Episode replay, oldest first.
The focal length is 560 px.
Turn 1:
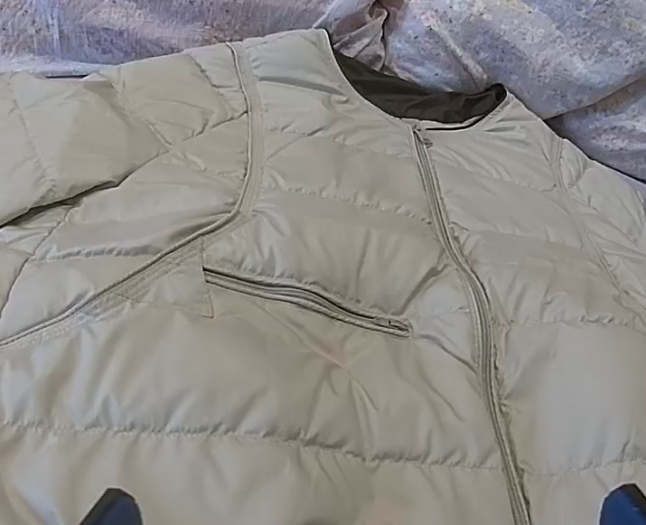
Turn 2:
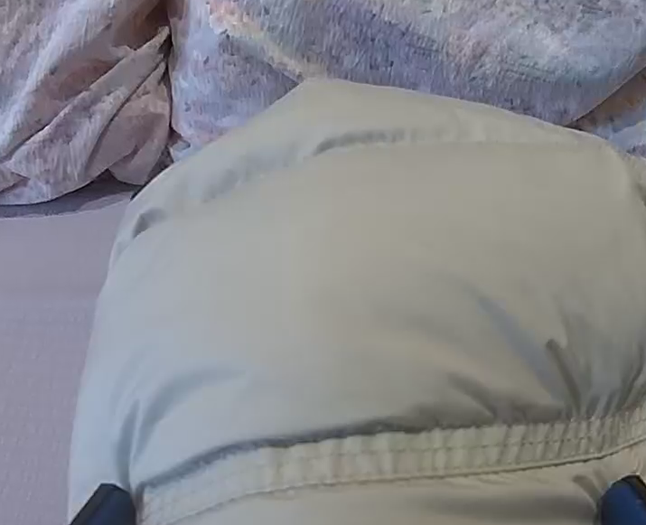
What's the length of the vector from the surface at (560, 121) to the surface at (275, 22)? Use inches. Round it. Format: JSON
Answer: {"estimate_in": 7}
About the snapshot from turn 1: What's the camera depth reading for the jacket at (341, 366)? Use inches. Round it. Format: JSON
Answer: {"estimate_in": 10}
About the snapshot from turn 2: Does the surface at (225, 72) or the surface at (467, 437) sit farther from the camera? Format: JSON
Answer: {"estimate": "surface at (225, 72)"}
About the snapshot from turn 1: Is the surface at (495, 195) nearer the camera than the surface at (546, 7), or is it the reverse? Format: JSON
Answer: {"estimate": "surface at (495, 195)"}
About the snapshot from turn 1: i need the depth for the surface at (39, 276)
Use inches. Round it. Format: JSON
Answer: {"estimate_in": 10}
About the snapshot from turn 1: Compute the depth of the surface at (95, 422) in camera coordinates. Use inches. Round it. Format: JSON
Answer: {"estimate_in": 8}
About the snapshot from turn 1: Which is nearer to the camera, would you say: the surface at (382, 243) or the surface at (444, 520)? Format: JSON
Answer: {"estimate": "surface at (444, 520)"}
